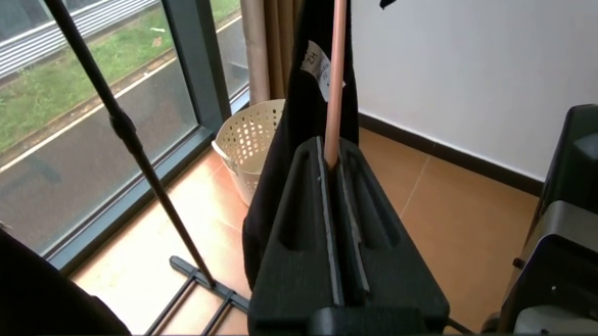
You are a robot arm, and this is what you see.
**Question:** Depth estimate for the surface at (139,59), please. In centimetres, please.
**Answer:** 112.9 centimetres.

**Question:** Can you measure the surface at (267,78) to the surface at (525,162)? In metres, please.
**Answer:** 1.144 metres.

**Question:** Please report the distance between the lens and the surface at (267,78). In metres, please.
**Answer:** 1.343 metres.

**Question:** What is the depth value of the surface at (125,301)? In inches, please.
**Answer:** 47.1 inches.

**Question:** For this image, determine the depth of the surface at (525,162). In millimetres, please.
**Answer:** 1378 millimetres.

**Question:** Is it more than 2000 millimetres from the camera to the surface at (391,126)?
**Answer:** No.

